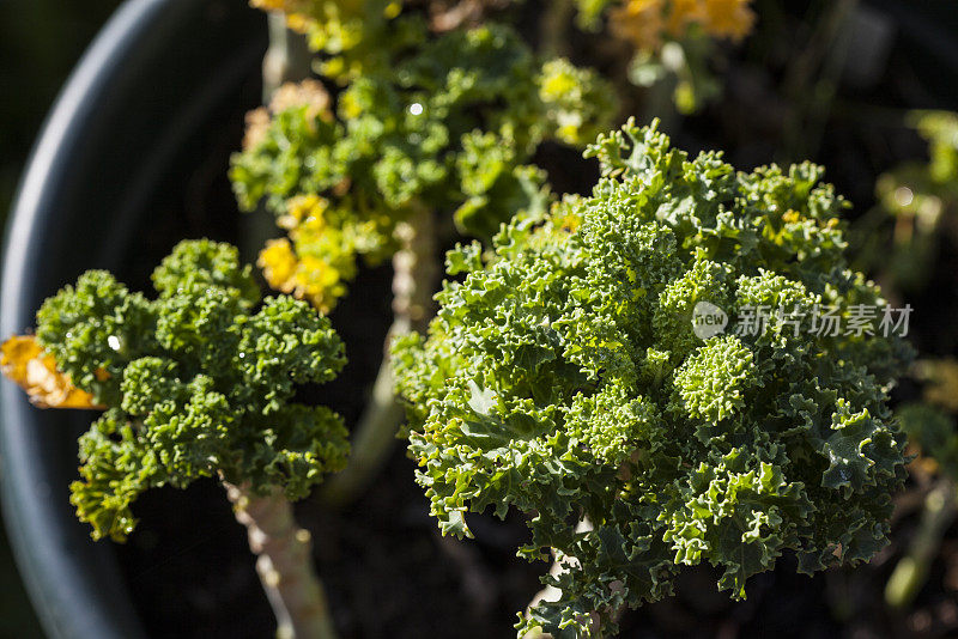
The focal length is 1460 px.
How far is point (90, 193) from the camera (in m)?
0.854
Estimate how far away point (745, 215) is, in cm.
62.5
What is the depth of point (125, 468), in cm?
62.5
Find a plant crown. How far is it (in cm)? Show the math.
Pixel: (193, 383)
Edges: (40, 342), (341, 419)
Span in pixels = √((341 - 40)² + (419 - 342)²) = 311 px
Physical span ≈ 13.5 cm
Distance from the camera = focal length · physical span / span in pixels = 1460 · 13.5 / 311 = 63.4 cm
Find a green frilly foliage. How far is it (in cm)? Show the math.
Pixel: (420, 133)
Edges: (230, 176), (607, 86)
Span in pixels = √((607 - 230)² + (176 - 86)²) = 388 px
Physical span ≈ 20.5 cm
Distance from the camera = focal length · physical span / span in pixels = 1460 · 20.5 / 388 = 77.1 cm
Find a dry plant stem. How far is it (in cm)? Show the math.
Pixel: (405, 322)
Edges: (352, 499), (431, 212)
Span in pixels = √((431 - 352)² + (499 - 212)²) = 298 px
Physical span ≈ 17.0 cm
Distance from the camera = focal length · physical span / span in pixels = 1460 · 17.0 / 298 = 83.3 cm
